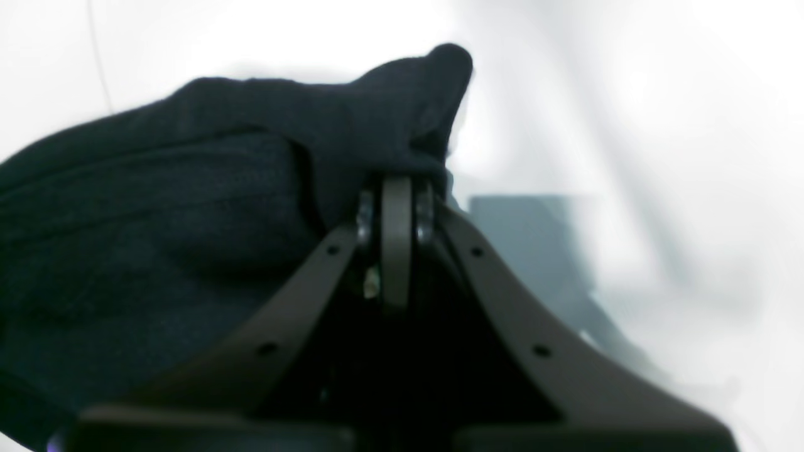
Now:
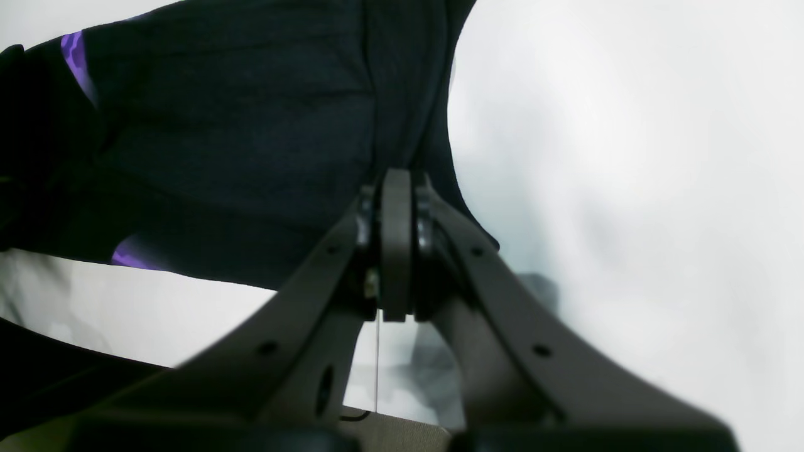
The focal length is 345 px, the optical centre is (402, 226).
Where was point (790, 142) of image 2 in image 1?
[679, 239]
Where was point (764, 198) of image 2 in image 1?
[653, 314]
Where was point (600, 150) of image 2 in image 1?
hidden
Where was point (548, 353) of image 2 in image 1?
on the gripper
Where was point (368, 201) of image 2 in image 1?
on the gripper
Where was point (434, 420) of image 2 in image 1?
out of view
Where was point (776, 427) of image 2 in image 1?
out of view
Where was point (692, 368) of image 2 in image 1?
out of view
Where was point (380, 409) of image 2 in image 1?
out of view
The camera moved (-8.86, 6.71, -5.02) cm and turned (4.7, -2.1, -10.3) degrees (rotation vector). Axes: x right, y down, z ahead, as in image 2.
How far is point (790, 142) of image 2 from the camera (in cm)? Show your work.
Same point in image 1: (679, 239)
Lens distortion: too large to triangulate
Depth ≈ 15.4 cm
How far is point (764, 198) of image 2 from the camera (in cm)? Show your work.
Same point in image 1: (653, 314)
Lens distortion: small
With the camera's turn undone = (653, 314) rotated by (-4.7, 2.1, 10.3) degrees = (657, 395)
Disparity in y = 395 - 198 = 197 px
Pixels from centre = 395 - 226 = 169 px
Depth = (focal length × move down - pixels from centre × move ahead) / disparity = (345 × 6.71 - 169 × (-5.02)) / 197 = (2314.95 - (-848.38)) / 197 = 3163.33 / 197 = 16.1 cm
